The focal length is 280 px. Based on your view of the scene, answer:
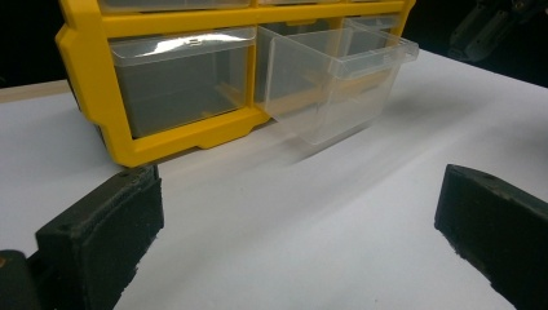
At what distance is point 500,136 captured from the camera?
1.138ft

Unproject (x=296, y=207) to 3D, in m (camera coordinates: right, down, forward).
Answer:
(0.018, 0.042, 0.226)

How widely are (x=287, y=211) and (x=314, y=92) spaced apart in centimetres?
9.8

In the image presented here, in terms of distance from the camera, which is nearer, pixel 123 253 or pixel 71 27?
pixel 123 253

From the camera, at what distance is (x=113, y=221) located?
6.8cm

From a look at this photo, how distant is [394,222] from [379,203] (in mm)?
21

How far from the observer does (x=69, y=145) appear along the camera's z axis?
10.26 inches

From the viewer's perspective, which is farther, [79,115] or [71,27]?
[79,115]

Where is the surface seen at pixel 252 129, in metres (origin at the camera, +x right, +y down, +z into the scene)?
(-0.024, -0.028, 0.308)

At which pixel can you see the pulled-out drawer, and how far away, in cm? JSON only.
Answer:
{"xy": [336, 84], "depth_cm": 21.9}

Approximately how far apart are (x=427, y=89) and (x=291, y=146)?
0.951 feet

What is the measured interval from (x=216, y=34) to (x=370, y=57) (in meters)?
0.122

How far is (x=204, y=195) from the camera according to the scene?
8.92 inches

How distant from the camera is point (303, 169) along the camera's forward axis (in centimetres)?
26.3

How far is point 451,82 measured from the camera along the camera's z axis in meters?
0.480

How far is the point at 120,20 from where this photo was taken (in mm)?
174

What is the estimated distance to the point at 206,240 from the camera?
0.194m

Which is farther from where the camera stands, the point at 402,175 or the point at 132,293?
the point at 402,175
